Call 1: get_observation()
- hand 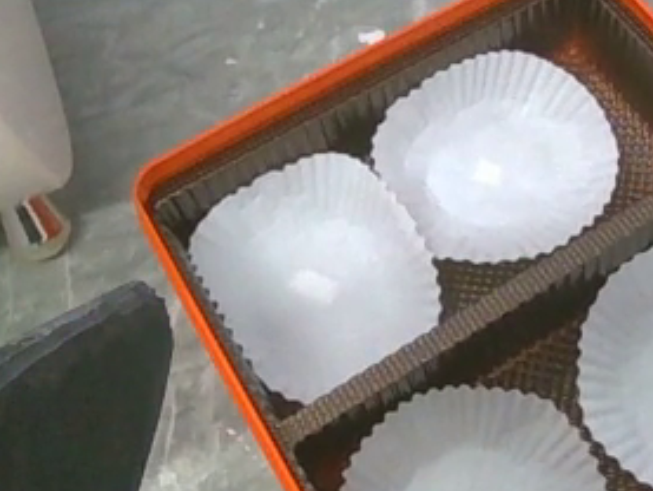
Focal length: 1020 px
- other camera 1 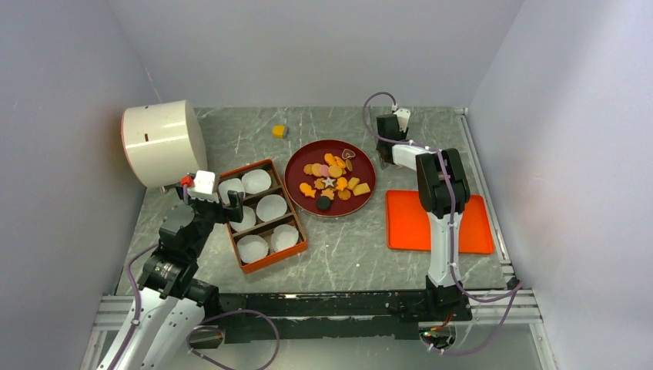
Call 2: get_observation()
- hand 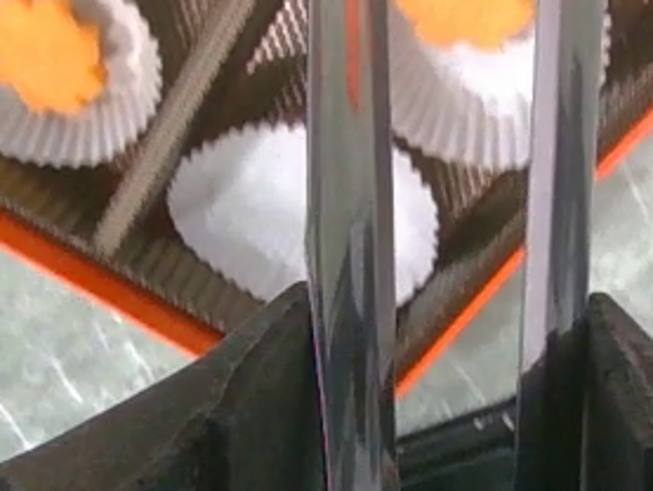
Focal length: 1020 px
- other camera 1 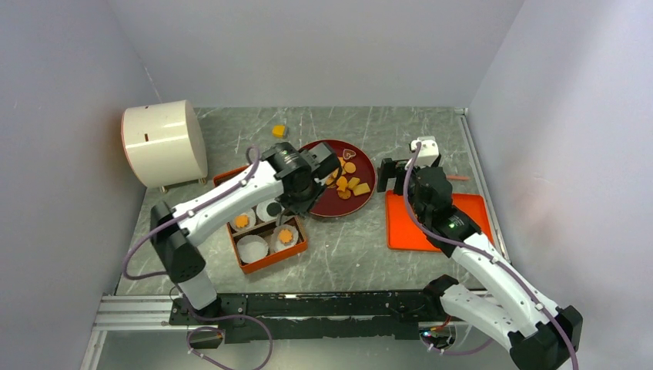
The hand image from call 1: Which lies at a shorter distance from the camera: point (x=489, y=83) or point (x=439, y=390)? point (x=439, y=390)
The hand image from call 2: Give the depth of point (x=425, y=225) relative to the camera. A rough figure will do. 338 mm
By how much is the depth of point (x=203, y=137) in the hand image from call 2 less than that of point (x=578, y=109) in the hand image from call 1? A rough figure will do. 56 mm
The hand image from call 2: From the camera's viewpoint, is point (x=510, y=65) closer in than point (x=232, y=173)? yes
